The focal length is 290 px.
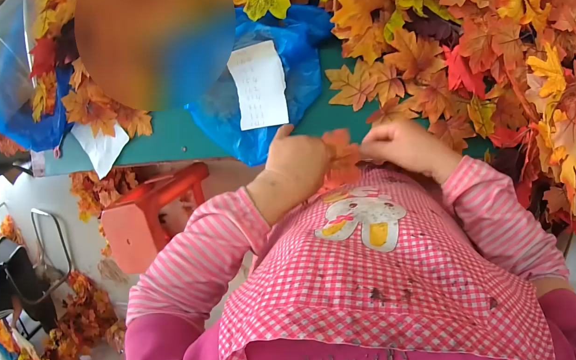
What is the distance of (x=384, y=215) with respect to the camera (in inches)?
9.55

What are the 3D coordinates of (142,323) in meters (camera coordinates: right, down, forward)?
(-0.161, 0.143, 0.247)

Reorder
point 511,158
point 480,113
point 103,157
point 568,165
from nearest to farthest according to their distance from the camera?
point 568,165
point 511,158
point 480,113
point 103,157

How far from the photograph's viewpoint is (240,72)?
445 mm

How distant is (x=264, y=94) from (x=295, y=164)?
18.4 centimetres

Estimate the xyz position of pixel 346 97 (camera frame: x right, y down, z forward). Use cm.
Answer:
(9.5, -14.0, 46.3)

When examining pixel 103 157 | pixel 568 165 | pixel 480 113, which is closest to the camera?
pixel 568 165

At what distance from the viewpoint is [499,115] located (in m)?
0.406

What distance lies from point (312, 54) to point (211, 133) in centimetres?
22.1

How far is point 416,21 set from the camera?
37.8cm

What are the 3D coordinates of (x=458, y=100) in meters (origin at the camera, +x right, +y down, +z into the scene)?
(0.287, -0.144, 0.418)

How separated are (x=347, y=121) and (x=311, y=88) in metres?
0.083

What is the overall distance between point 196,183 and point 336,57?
0.955m

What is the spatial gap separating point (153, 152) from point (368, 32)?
48.3cm

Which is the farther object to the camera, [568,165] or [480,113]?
[480,113]

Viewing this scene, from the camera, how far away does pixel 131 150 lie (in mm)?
578

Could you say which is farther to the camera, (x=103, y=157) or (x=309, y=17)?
(x=103, y=157)

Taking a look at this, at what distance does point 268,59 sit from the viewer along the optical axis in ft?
1.386

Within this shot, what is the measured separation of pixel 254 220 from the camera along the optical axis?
1.006 feet

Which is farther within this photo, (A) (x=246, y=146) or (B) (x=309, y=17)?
(A) (x=246, y=146)

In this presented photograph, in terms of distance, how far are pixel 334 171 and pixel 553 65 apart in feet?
1.222

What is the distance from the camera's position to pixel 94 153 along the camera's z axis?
617 millimetres

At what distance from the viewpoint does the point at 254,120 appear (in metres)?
0.480
